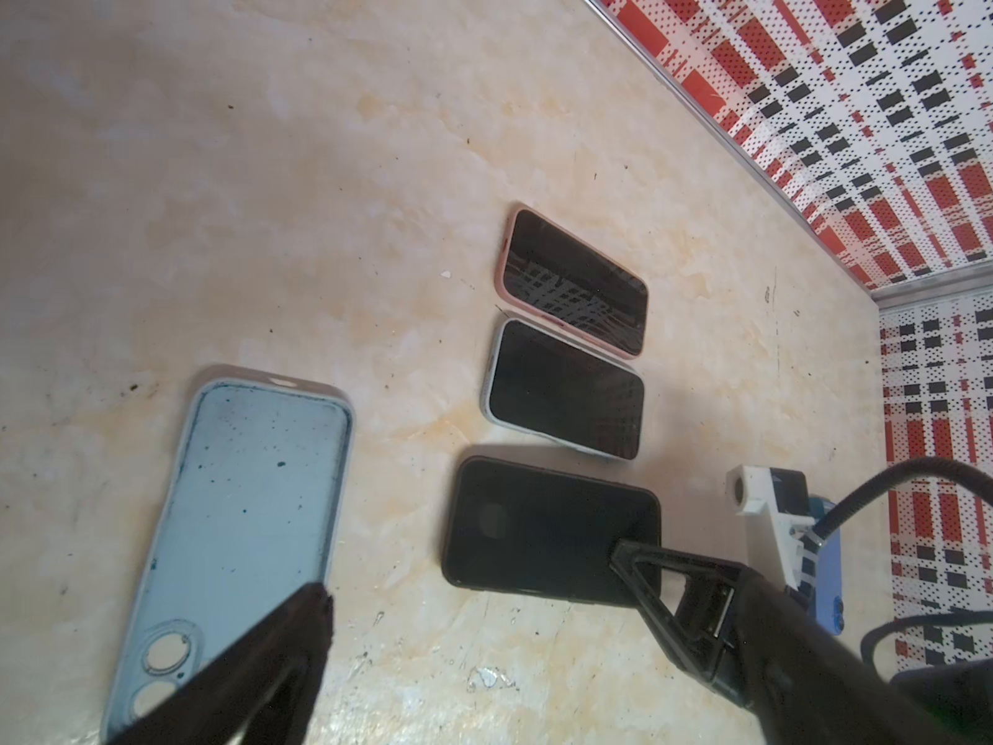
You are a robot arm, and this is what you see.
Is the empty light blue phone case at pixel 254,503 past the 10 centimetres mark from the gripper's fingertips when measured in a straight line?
Yes
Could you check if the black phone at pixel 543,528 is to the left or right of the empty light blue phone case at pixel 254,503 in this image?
Right
